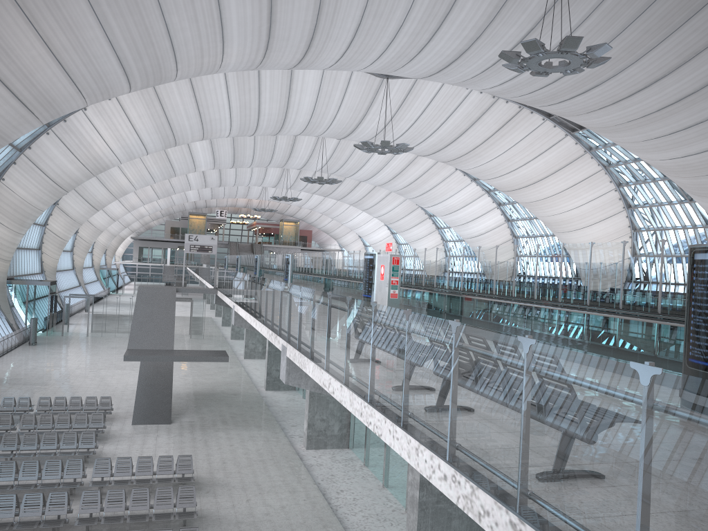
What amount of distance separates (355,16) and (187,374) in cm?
2048

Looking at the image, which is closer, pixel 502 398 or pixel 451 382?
pixel 502 398

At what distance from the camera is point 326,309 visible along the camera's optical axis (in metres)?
8.38

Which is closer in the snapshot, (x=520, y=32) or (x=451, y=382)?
(x=451, y=382)

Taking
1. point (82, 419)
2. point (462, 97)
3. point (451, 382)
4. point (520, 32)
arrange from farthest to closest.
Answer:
1. point (462, 97)
2. point (520, 32)
3. point (82, 419)
4. point (451, 382)

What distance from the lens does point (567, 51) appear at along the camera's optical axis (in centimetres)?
2116

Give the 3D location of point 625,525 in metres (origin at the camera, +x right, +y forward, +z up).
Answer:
(1.24, 2.79, -1.19)

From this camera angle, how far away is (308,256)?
39.5 meters

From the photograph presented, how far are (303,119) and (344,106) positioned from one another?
11.2ft

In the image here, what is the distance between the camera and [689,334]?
22.4ft

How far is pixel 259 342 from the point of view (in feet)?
134

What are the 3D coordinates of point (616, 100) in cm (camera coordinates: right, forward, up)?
(1396, 3263, 878)

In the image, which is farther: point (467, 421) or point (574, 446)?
point (467, 421)

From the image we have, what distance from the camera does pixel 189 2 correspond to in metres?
23.2

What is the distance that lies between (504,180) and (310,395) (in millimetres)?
36044

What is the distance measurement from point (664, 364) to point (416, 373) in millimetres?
5224

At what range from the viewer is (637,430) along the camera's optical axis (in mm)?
2750

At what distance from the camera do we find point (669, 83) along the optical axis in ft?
100

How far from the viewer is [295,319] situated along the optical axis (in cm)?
1043

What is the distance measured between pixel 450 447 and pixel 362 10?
24447 mm

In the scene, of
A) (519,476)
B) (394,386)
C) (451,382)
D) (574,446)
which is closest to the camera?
(574,446)

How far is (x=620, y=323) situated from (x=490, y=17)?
21.1m

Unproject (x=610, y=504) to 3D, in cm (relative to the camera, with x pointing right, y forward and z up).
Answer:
(121, 289, -113)
